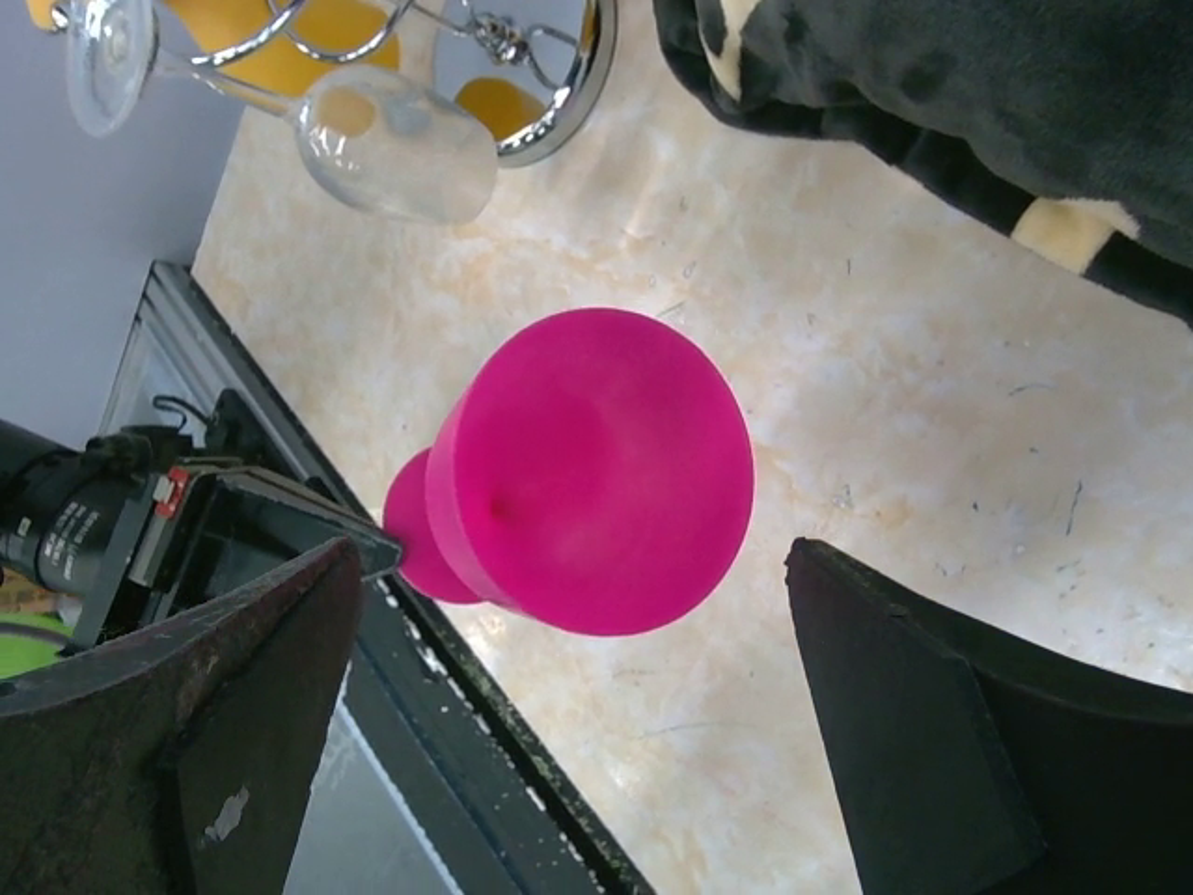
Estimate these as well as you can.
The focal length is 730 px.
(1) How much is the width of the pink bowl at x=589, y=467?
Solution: 3.2 inches
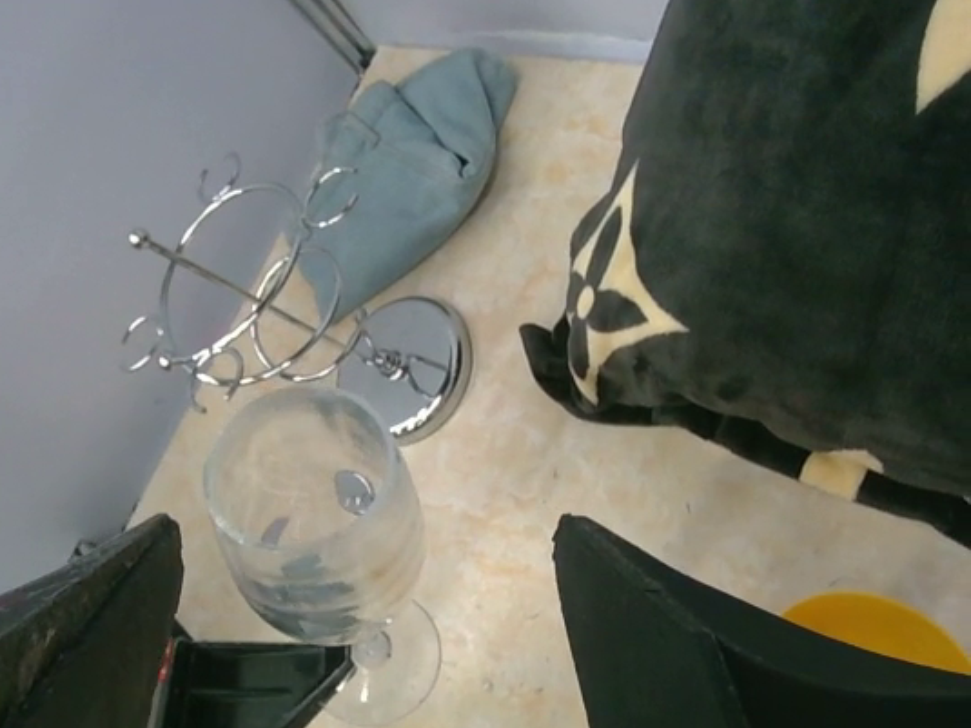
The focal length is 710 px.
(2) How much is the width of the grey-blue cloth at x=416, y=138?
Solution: 10.4 inches
